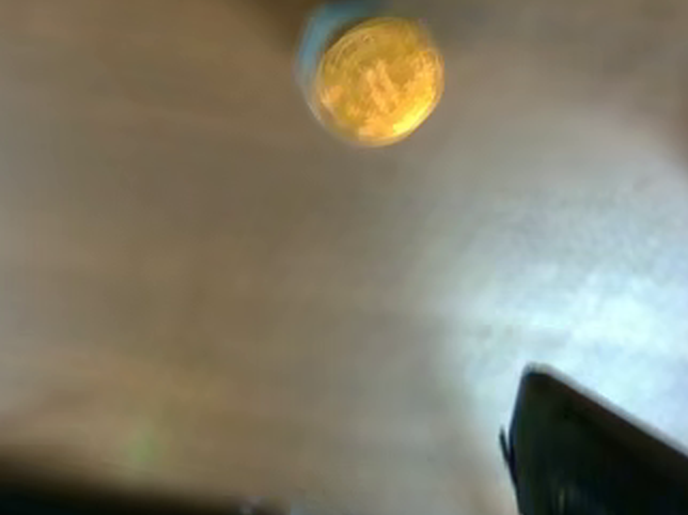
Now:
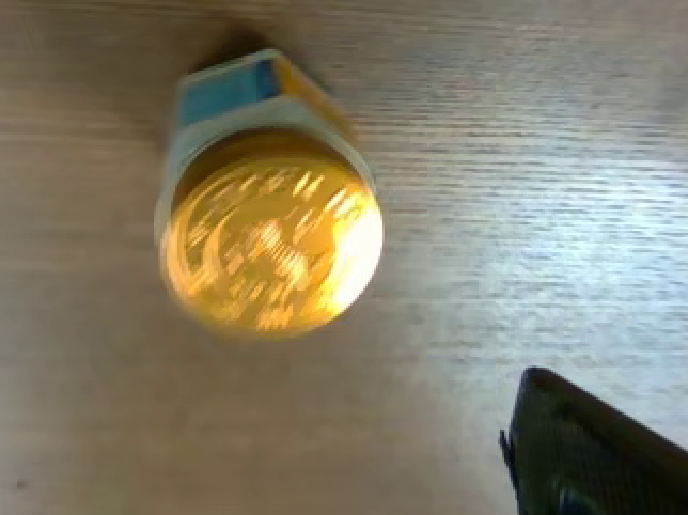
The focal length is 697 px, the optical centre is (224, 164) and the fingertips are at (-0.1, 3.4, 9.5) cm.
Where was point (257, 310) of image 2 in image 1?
[356, 124]
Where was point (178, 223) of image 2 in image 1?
[320, 58]
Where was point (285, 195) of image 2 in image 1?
[389, 47]
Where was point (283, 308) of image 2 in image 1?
[370, 126]
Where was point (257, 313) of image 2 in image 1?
[356, 125]
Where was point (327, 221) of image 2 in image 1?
[411, 67]
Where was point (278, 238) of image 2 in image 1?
[379, 74]
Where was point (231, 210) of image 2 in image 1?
[355, 50]
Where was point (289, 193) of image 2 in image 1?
[392, 46]
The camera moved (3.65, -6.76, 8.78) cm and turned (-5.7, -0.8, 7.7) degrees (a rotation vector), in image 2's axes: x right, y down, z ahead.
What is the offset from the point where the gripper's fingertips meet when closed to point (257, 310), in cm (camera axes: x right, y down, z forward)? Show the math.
Same point in image 1: (356, 124)
Lens distortion: small
Without the rotation = (356, 124) rotated by (5.7, 0.8, -7.7) degrees = (356, 35)
Disparity in y = 35 - 310 = -275 px
Pixels from centre = 35 - 164 = -129 px
Depth = (focal length * move down - pixels from centre * move ahead) / disparity = (697 * (-6.76) - (-129) * 8.78) / (-275) = (-4711.72 - (-1132.62)) / (-275) = -3579.1 / (-275) = 13.0 cm
Right of the camera = (x - centre x) * depth / focal length = (257 - 224) * 13.0 / 697 = 0.6 cm
Down from the camera = (y - centre y) * depth / focal length = (310 - 164) * 13.0 / 697 = 2.7 cm
Offset = (right, down, depth) - fingertips = (0.6, 2.7, 13.0) - (-0.1, 3.4, 9.5) = (0.7, -0.7, 3.5) cm
Is that point where the fingertips would close? no
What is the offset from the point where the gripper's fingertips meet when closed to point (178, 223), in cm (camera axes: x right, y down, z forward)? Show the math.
Same point in image 1: (320, 58)
Lens distortion: small
Without the rotation = (320, 58) rotated by (5.7, 0.8, -7.7) degrees = (312, -27)
Disparity in y = -27 - 223 = -250 px
Pixels from centre = -27 - 164 = -191 px
Depth = (focal length * move down - pixels from centre * move ahead) / disparity = (697 * (-6.76) - (-191) * 8.78) / (-250) = (-4711.72 - (-1676.98)) / (-250) = -3034.74 / (-250) = 12.1 cm
Right of the camera = (x - centre x) * depth / focal length = (178 - 224) * 12.1 / 697 = -0.8 cm
Down from the camera = (y - centre y) * depth / focal length = (223 - 164) * 12.1 / 697 = 1.0 cm
Offset = (right, down, depth) - fingertips = (-0.8, 1.0, 12.1) - (-0.1, 3.4, 9.5) = (-0.7, -2.4, 2.6) cm
Is that point where the fingertips would close? no
